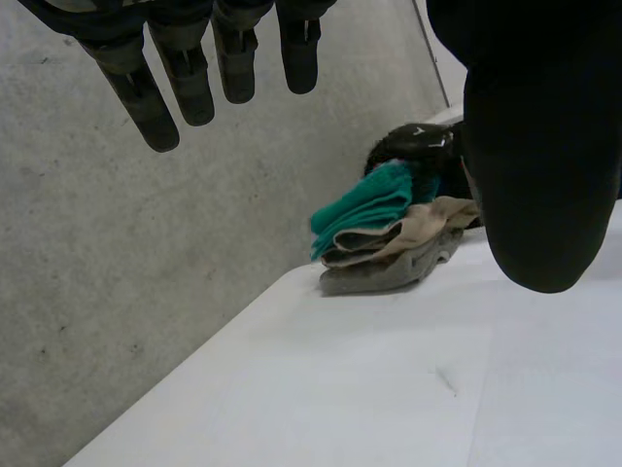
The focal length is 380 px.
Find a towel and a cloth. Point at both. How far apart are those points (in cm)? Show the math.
Towel: at (379, 201), depth ≈ 58.1 cm
Cloth: at (409, 267), depth ≈ 57.3 cm
Offset across the image ≈ 10.8 cm
Depth offset = 58.1 - 57.3 = 0.8 cm
Total distance = sqrt(offset across the image^2 + depth offset^2) = sqrt(10.8^2 + 0.8^2) = 10.8 cm
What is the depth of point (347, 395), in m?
0.42
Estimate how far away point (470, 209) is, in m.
0.64
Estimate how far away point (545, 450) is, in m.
0.27
